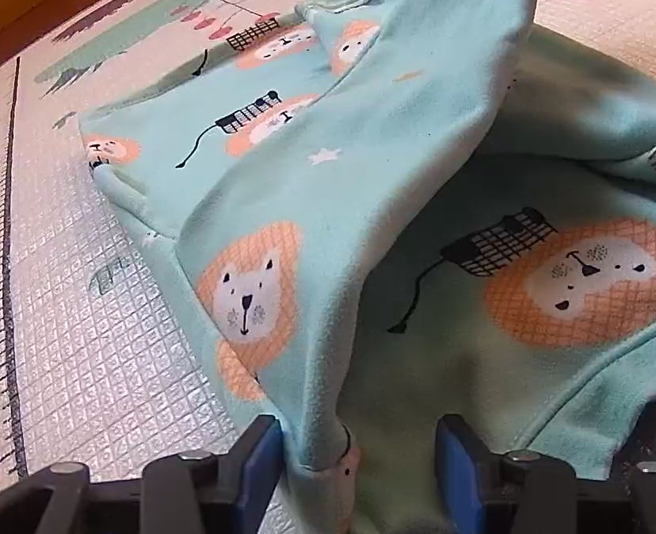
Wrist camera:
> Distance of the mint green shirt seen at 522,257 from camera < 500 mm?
yes
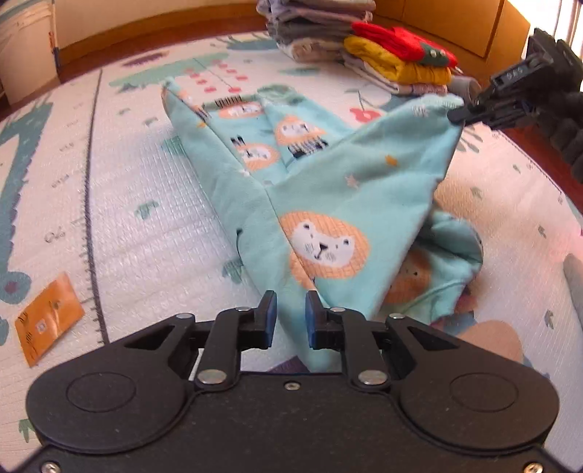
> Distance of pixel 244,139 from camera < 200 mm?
no
